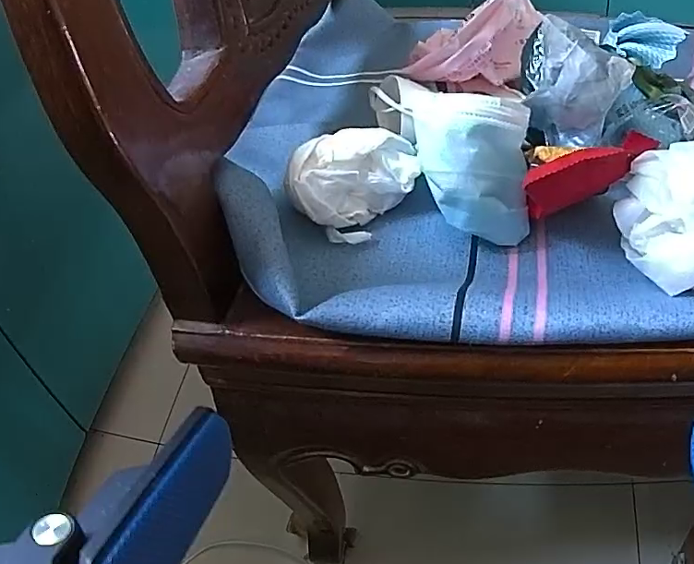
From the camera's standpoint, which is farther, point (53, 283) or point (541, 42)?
point (53, 283)

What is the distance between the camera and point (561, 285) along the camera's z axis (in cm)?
24.6

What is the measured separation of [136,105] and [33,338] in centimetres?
47.8

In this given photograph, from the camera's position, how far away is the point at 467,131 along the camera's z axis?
0.836ft

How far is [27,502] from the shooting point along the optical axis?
548 millimetres

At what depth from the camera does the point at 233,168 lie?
0.273 m

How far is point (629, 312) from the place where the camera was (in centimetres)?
22.0

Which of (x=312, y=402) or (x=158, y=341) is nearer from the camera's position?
(x=312, y=402)

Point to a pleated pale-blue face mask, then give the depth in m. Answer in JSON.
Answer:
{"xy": [472, 168], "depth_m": 0.256}

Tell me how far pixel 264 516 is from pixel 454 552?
218 millimetres

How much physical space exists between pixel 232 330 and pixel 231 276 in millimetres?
27

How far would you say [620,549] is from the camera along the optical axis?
1.698ft

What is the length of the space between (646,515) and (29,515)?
0.709m

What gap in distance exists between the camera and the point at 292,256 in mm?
287

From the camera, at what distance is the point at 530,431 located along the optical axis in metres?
0.269

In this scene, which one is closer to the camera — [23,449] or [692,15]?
[23,449]

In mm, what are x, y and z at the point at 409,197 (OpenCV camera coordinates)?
(35, -48, 319)

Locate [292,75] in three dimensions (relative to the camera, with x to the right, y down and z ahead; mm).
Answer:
(-51, -172, 455)

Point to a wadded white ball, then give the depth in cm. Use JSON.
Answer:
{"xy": [344, 175], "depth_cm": 28.6}

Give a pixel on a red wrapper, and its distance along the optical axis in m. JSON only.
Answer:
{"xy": [583, 186], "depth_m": 0.246}
